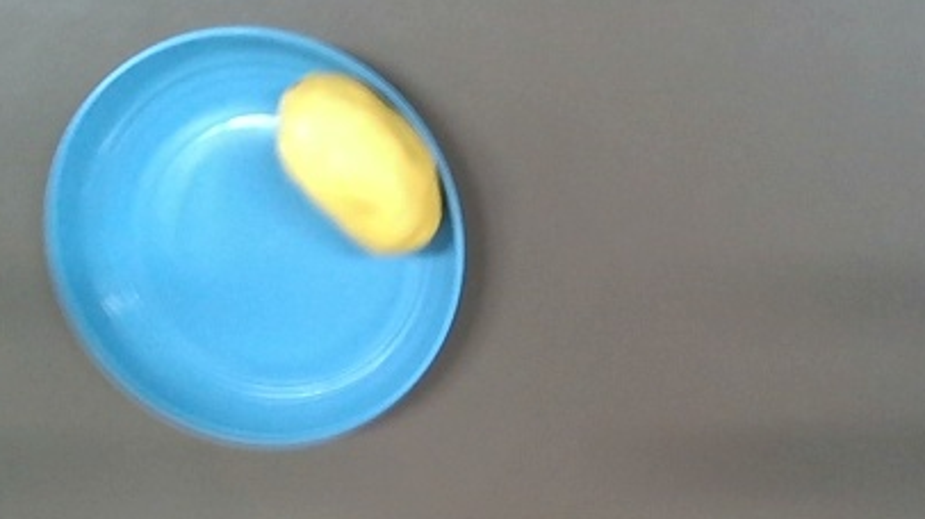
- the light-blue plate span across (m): 0.199
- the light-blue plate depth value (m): 0.447
